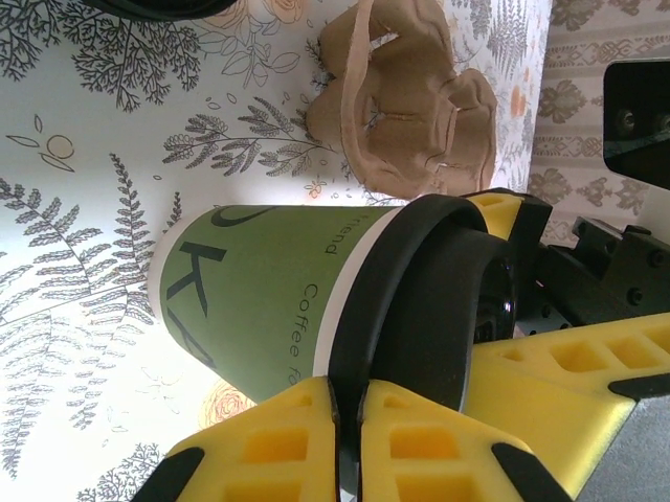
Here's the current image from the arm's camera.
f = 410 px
Relative to the camera, the spot at (90, 129) sits at a depth of 0.134 meters.
Between the spot at (164, 354) and the spot at (419, 73), the one that lies farther from the camera is the spot at (419, 73).
Between the carrier at (408, 105) and the spot at (249, 441), the more distant from the lens is the carrier at (408, 105).
